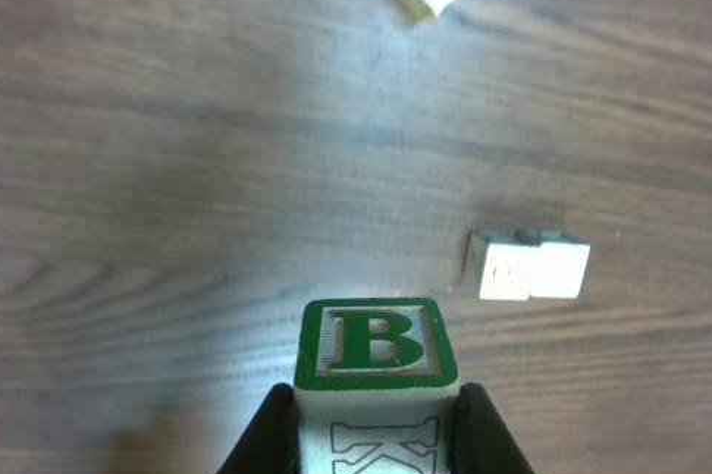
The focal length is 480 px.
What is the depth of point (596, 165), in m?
0.28
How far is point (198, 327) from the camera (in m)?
0.28
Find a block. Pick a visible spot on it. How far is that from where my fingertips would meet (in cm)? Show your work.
Where the fingertips would meet: at (364, 412), depth ≈ 9.5 cm
Block: at (375, 369), depth ≈ 8.9 cm
Forward = object depth - fingertip depth = 8.9 - 9.5 = -0.6 cm
Right of the fingertips ≈ 0.2 cm
Down from the fingertips ≈ -1.0 cm
Distance = √(forward² + right² + down²) = √((-0.6)² + 0.2² + (-1.0)²) = 1.2 cm
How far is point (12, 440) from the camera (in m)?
0.28
